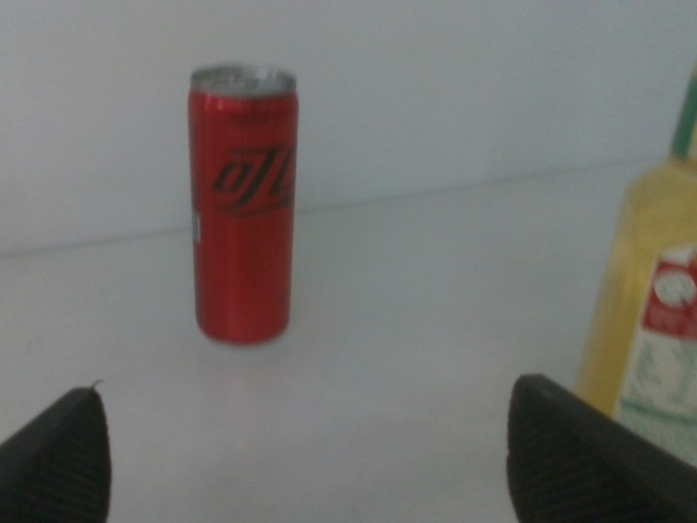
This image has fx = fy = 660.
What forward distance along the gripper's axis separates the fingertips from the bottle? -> 0.108 m
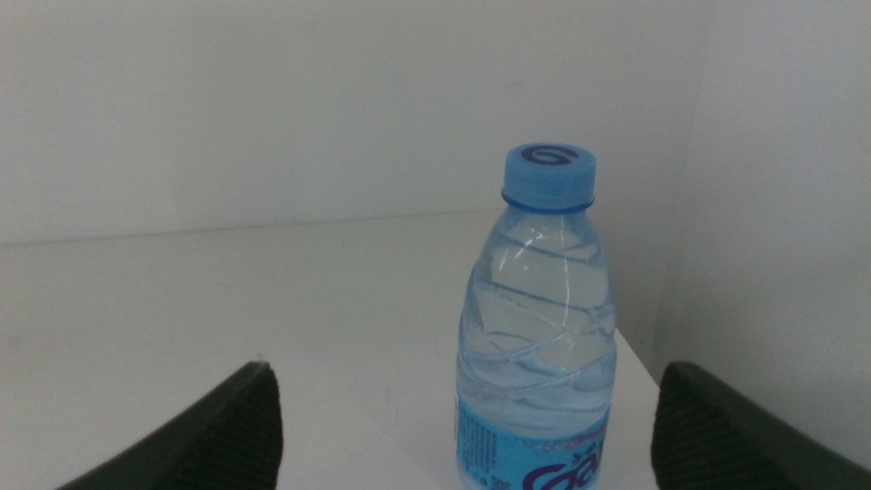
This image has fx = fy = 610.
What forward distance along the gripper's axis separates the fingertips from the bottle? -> 0.087 m
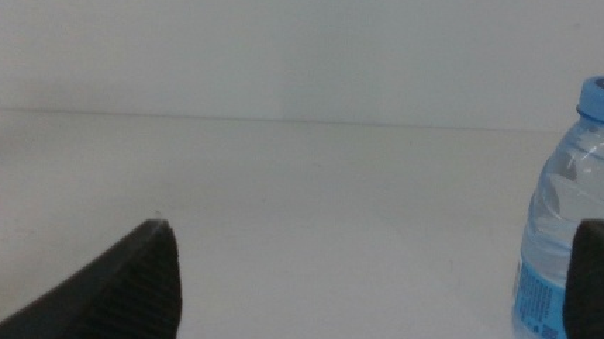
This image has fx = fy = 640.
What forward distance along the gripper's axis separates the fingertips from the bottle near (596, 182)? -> 0.166 m
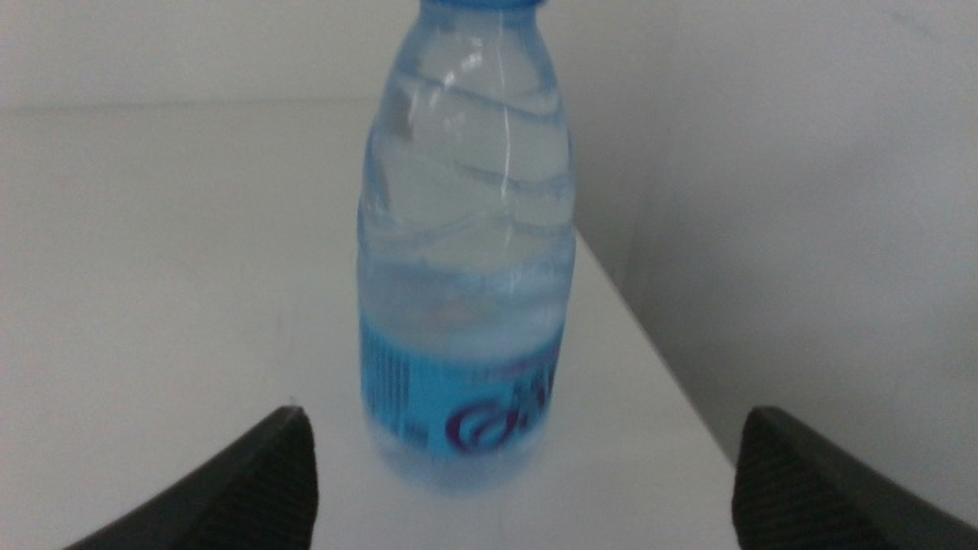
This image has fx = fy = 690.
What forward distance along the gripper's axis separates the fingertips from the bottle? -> 0.061 m
